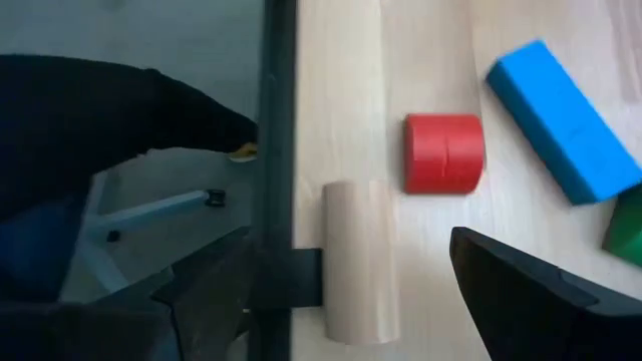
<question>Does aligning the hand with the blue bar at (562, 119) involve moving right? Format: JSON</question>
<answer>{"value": true}</answer>
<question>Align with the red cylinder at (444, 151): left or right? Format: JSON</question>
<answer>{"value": "right"}</answer>
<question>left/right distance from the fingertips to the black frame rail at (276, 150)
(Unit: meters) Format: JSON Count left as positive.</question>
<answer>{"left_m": 0.033}</answer>
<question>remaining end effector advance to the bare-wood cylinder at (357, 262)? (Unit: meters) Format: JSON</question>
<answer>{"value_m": 0.011}</answer>
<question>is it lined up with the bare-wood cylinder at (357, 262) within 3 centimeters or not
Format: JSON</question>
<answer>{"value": true}</answer>
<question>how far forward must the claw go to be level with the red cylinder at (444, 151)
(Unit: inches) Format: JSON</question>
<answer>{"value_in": 1.3}</answer>
